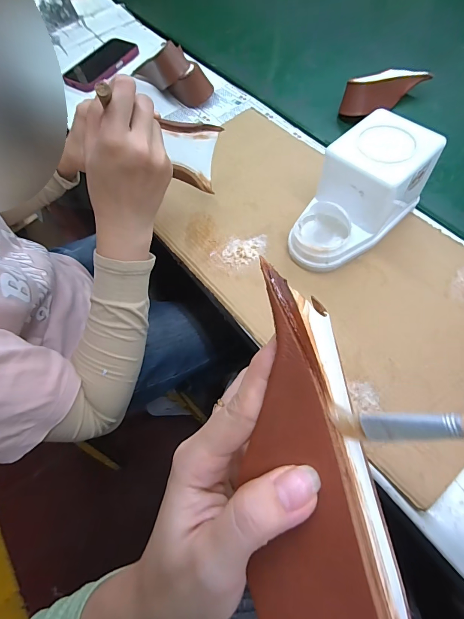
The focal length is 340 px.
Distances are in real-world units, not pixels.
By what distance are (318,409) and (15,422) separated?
0.840 feet

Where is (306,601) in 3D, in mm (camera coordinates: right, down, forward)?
(29, 112, 130)

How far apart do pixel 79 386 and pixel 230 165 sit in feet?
1.278

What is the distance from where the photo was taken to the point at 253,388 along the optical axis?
141 mm

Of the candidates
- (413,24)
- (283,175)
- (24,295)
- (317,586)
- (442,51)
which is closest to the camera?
(317,586)

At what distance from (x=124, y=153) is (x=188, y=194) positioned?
0.270m

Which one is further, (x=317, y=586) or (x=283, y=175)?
(x=283, y=175)

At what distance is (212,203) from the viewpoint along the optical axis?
49.7 centimetres

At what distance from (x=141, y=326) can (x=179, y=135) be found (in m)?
0.237

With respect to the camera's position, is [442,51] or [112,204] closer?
[112,204]

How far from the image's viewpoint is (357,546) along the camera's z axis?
128mm

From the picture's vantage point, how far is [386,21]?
75.9cm

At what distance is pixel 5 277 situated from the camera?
0.331 m

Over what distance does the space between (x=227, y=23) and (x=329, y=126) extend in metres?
0.425

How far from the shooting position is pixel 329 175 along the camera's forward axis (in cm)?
40.6

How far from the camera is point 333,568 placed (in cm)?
12.9

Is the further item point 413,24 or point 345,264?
point 413,24

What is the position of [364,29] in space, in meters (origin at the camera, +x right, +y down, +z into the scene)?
(0.289, -0.609, 0.737)

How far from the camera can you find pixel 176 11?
825mm

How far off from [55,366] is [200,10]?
0.938 metres

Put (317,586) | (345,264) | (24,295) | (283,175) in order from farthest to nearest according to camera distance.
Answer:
(283,175) > (345,264) > (24,295) > (317,586)

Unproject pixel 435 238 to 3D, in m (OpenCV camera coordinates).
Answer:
(0.268, -0.093, 0.444)

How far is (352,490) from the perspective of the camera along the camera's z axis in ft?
0.437
